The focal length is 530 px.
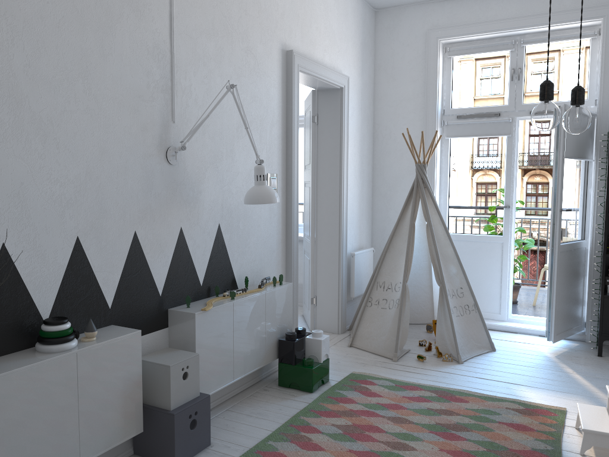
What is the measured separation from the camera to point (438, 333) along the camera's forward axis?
3991mm

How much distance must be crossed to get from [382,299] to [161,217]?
83.1 inches

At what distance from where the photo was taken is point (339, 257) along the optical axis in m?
4.44

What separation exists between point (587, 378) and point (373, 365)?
4.61ft

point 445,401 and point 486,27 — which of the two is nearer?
point 445,401

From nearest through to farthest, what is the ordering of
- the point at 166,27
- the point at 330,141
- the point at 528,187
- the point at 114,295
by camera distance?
the point at 114,295
the point at 166,27
the point at 330,141
the point at 528,187

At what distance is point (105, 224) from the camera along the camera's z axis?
7.55ft

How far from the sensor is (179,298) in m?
2.74

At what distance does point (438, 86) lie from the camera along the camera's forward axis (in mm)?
4739

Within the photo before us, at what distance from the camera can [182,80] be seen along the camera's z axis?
2.69m

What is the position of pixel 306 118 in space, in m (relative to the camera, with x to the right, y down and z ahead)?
(0.02, -1.04, 4.81)

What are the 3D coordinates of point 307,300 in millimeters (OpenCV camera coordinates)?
(30, 613, 4762)

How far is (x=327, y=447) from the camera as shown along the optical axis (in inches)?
99.2

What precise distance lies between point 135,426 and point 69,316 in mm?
553

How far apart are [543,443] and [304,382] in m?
1.34

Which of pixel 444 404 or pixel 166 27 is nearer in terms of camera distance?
pixel 166 27

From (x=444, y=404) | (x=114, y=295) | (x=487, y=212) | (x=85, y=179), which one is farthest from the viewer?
(x=487, y=212)

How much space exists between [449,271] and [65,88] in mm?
3006

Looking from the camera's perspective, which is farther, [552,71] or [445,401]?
[552,71]

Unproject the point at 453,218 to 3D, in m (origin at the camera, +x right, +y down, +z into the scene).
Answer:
(1.39, -0.14, 4.90)

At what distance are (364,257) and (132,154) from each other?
2.76 metres

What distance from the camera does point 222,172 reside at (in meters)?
3.02

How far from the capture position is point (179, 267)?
2.73 meters
